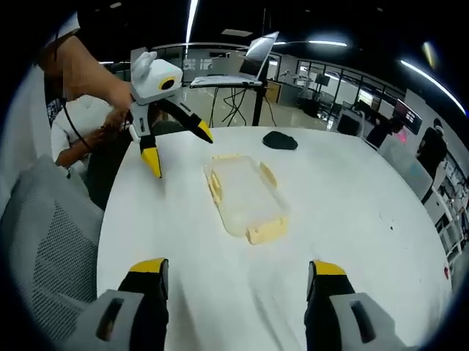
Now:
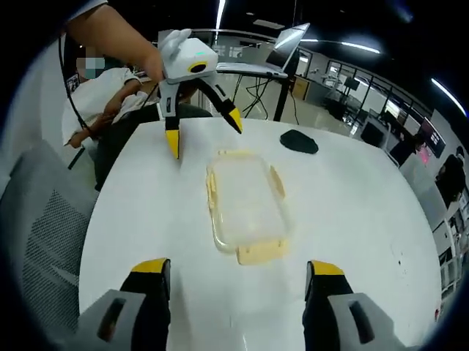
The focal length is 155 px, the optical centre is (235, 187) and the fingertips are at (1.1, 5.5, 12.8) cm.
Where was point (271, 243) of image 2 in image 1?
[274, 222]
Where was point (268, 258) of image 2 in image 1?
[274, 235]
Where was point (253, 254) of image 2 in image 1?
[261, 234]
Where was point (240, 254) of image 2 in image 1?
[251, 235]
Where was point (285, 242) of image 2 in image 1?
[285, 220]
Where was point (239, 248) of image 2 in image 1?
[248, 230]
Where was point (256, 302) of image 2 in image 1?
[268, 275]
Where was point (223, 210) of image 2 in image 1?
[227, 202]
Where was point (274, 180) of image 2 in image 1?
[265, 174]
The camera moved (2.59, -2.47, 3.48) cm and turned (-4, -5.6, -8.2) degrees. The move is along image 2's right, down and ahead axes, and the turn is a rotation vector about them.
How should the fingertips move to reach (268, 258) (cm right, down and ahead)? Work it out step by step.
In image 1: (274, 235)
Lens distortion: too large to triangulate
Estimated depth ≈ 17.5 cm
Right of the camera ≈ 4.1 cm
Down from the camera ≈ 8.8 cm
From the fingertips = (right, down, depth) - fingertips = (4.1, 8.8, 17.5) - (1.1, 5.5, 12.8) = (3.0, 3.3, 4.7) cm
Would the fingertips close on that exact spot? no
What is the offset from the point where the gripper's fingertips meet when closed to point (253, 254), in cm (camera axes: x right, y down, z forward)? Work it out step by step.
In image 1: (261, 234)
Lens distortion: too large to triangulate
Estimated depth ≈ 16.8 cm
Right of the camera ≈ 2.1 cm
Down from the camera ≈ 7.8 cm
From the fingertips = (right, down, depth) - fingertips = (2.1, 7.8, 16.8) - (1.1, 5.5, 12.8) = (1.0, 2.3, 4.0) cm
Would the fingertips close on that exact spot? no
